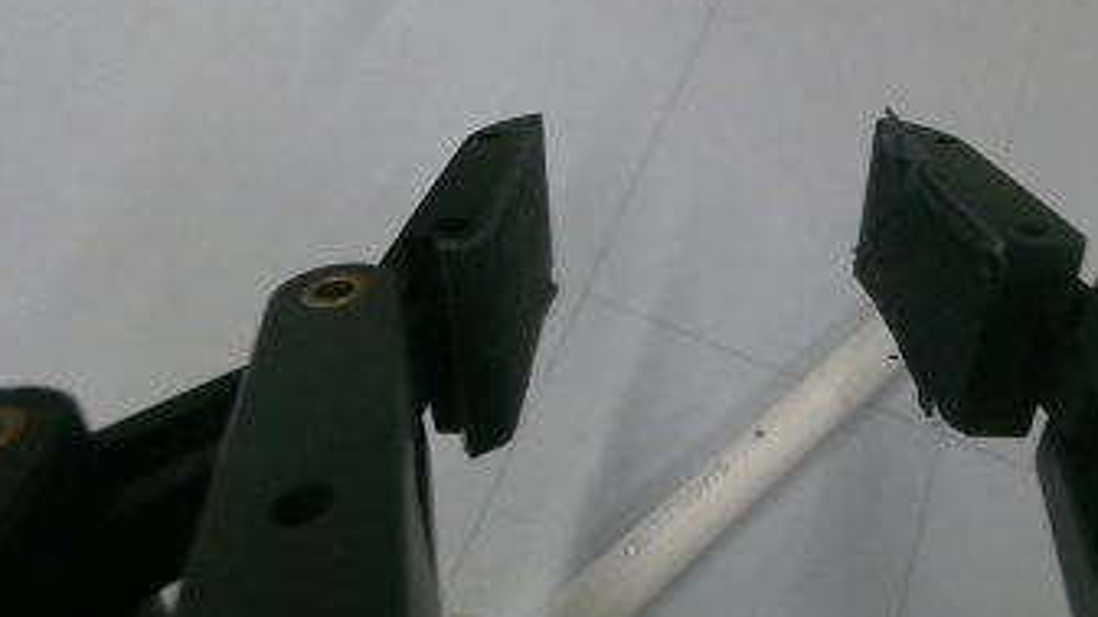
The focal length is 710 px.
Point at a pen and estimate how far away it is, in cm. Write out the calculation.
Location: (736, 478)
Endpoints: (695, 474), (736, 521)
Apparent span = √((736 − 695)² + (521 − 474)²) = 62 px
Real span ≈ 1.4 cm
Distance from the camera = focal length × real span ÷ apparent span = 710 × 1.4 ÷ 62 = 16.0 cm
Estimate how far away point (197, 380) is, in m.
0.167
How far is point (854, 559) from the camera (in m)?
0.159
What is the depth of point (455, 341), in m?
0.084
